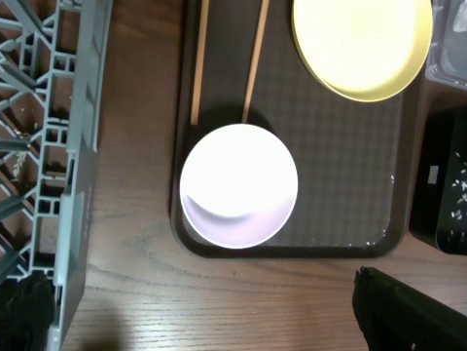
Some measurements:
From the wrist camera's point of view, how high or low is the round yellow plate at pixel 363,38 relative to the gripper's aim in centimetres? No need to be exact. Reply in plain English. Should be 5 cm up.
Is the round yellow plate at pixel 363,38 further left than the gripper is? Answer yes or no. no
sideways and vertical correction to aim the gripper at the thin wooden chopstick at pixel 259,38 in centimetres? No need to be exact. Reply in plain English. Go 7 cm right and 6 cm up.
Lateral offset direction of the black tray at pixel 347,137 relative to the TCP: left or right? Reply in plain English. For the black tray at pixel 347,137, it's right.
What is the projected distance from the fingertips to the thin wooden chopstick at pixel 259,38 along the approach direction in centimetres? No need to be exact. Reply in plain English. That'd be 30 cm.
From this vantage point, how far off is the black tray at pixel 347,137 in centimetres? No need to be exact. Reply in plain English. Around 38 cm.
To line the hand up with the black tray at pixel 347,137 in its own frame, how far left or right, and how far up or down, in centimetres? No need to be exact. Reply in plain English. It's 18 cm right and 5 cm down in the gripper's frame.
